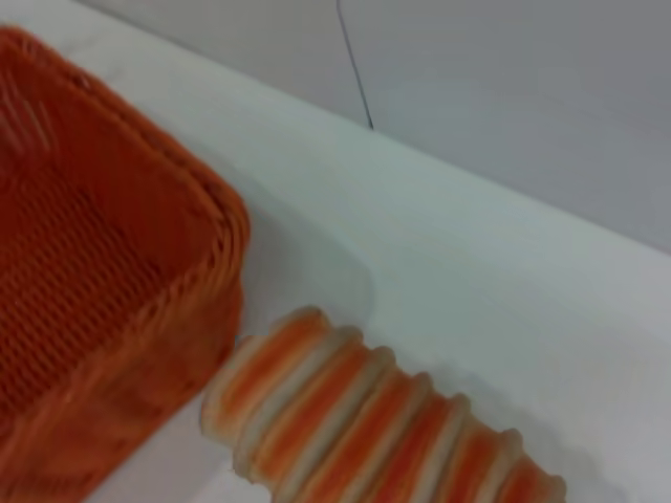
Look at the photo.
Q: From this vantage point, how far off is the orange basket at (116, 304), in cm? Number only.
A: 35.8
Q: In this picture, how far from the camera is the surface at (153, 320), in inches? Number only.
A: 9.1
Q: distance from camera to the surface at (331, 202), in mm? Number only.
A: 375
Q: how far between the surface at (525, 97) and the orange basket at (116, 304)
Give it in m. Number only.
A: 0.241
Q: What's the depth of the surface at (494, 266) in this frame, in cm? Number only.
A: 32.2
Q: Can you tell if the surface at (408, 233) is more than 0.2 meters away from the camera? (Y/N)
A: Y.
